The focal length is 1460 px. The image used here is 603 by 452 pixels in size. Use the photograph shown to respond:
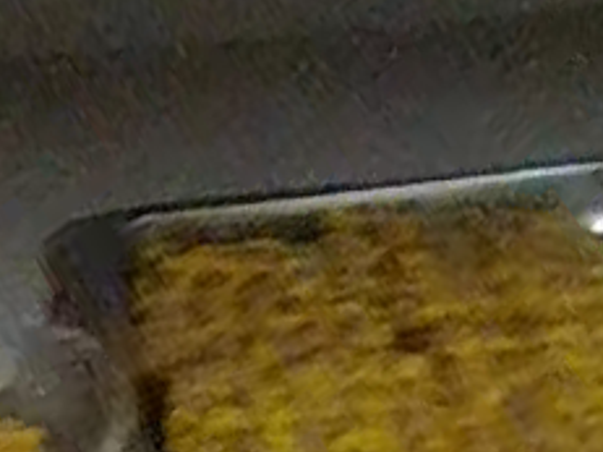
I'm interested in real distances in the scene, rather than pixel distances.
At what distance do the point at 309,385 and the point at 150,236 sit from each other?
0.583 ft

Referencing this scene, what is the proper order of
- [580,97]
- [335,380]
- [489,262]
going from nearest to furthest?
[335,380] → [489,262] → [580,97]

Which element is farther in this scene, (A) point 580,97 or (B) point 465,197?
(A) point 580,97

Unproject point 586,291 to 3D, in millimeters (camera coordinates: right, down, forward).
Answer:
(171, 39, 866)

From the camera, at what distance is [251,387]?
79.5cm

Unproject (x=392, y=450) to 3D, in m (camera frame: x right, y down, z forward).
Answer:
(0.048, 0.118, 0.760)

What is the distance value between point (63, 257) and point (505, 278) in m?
0.279

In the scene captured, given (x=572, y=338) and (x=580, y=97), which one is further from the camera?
(x=580, y=97)

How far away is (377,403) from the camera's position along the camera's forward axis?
0.783 metres

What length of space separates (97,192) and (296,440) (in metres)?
0.232

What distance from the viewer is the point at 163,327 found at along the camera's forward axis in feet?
2.719

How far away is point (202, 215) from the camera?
935mm

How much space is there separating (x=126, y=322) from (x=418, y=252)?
0.602 ft

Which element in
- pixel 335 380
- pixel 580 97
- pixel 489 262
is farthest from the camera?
pixel 580 97

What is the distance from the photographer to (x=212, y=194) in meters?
0.956

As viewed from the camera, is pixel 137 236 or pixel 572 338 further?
pixel 137 236

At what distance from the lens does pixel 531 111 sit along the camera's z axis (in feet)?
3.651

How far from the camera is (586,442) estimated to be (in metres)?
0.755

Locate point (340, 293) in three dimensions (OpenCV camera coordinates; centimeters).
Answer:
(2.3, 4.0, 84.8)

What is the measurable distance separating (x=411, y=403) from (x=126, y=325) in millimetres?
172

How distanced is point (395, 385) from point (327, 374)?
0.039 meters

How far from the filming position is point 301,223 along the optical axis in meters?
0.922

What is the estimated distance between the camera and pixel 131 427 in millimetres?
739
